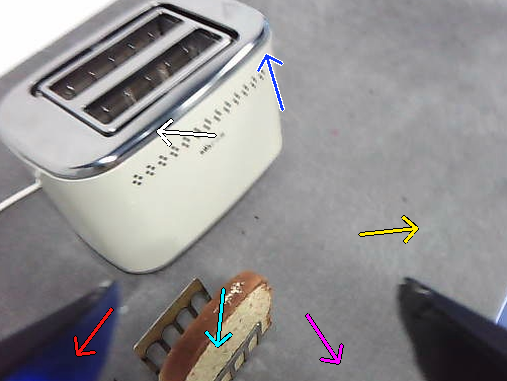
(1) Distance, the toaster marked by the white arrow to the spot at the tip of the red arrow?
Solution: Around 0.280 m.
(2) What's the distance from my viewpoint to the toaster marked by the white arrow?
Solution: Around 0.368 m.
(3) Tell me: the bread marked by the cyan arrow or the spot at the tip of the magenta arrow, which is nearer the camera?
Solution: The bread marked by the cyan arrow.
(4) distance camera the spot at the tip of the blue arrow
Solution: Around 0.436 m.
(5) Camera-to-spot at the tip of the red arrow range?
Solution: Around 0.104 m.
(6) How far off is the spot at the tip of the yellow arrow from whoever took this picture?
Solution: Around 0.481 m.
